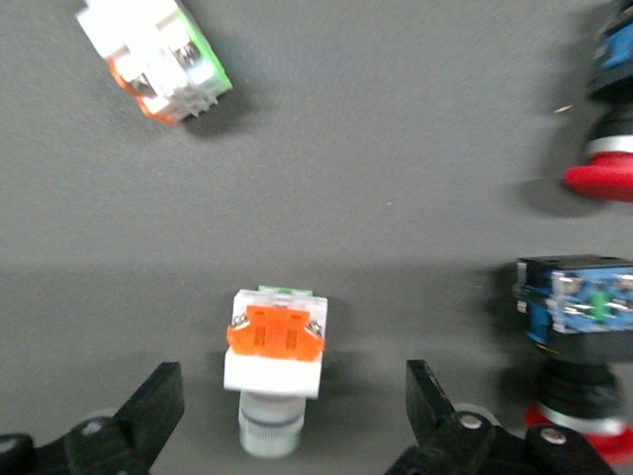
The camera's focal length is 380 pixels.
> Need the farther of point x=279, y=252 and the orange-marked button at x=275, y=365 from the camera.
Point x=279, y=252.
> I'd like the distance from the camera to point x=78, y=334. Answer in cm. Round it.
Approx. 17 cm.
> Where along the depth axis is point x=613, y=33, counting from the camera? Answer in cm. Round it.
Approx. 15 cm.
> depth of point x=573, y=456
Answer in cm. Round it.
Approx. 9 cm.
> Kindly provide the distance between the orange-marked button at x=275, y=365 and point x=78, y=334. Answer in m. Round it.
Approx. 0.10 m.
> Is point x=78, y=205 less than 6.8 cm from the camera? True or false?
False.
